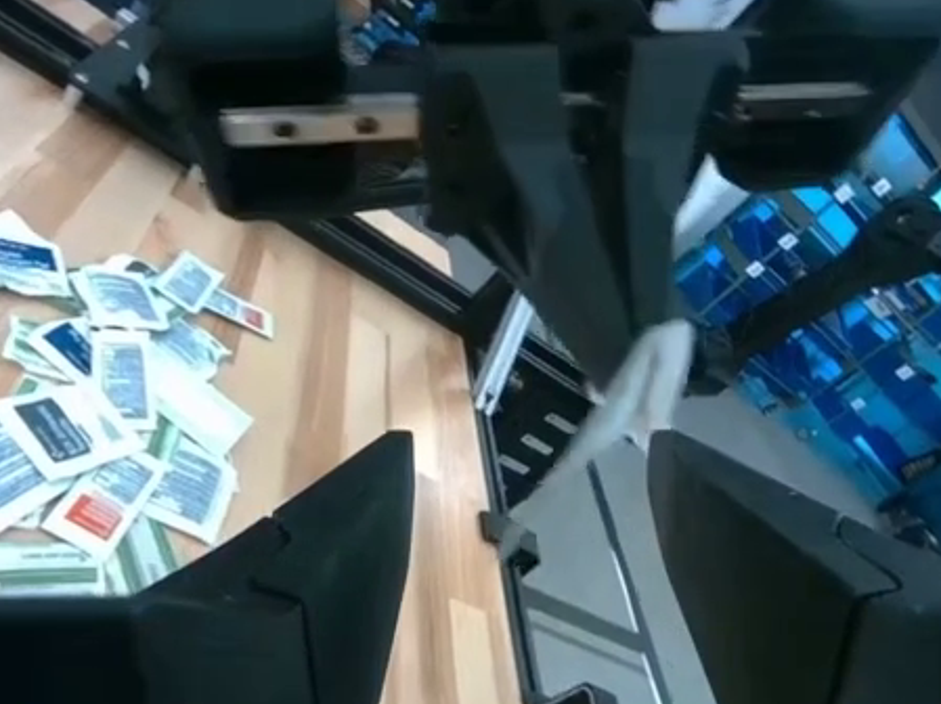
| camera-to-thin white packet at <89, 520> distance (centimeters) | 31 |
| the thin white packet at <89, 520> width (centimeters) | 3 |
